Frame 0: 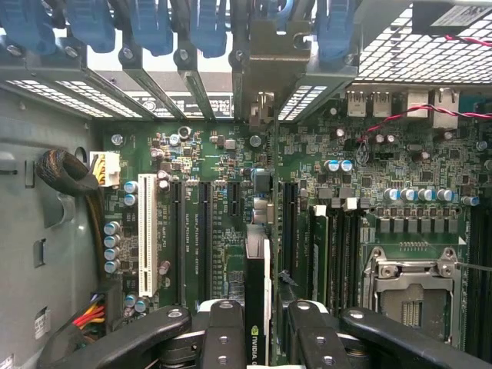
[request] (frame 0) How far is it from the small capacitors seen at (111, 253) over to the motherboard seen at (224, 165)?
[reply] 4.0in.
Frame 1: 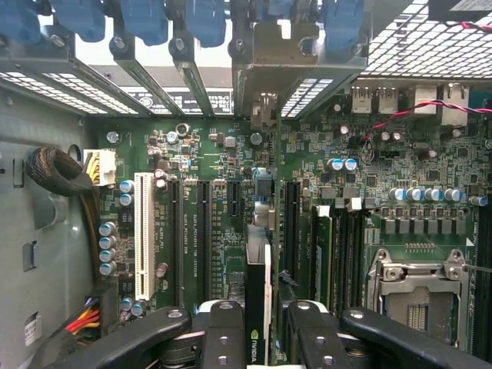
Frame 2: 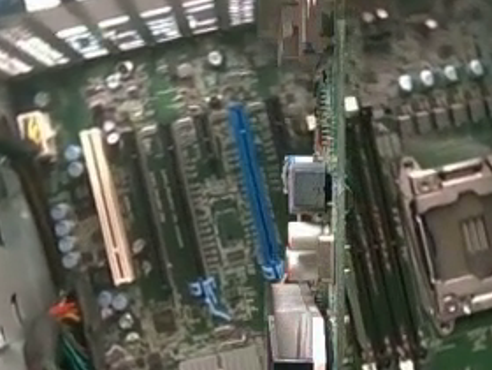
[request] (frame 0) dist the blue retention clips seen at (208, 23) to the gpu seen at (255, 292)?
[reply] 4.0in.
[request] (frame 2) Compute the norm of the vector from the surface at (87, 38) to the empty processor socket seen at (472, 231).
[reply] 9.2in.
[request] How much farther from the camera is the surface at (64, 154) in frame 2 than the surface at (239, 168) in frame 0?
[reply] 6.5in.
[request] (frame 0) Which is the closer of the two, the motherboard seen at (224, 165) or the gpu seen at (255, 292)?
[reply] The gpu.
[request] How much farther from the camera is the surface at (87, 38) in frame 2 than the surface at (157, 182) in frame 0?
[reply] 5.1in.
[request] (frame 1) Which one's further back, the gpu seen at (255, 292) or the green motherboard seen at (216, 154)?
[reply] The green motherboard.
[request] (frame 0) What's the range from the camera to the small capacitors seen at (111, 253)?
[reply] 8.4in.
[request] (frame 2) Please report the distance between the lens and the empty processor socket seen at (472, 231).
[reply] 15.3in.
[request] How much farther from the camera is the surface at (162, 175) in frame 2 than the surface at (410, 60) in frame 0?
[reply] 9.5in.
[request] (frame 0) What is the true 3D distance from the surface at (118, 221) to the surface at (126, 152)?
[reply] 2.0in.
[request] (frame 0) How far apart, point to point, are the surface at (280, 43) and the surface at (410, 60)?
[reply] 3.4in.
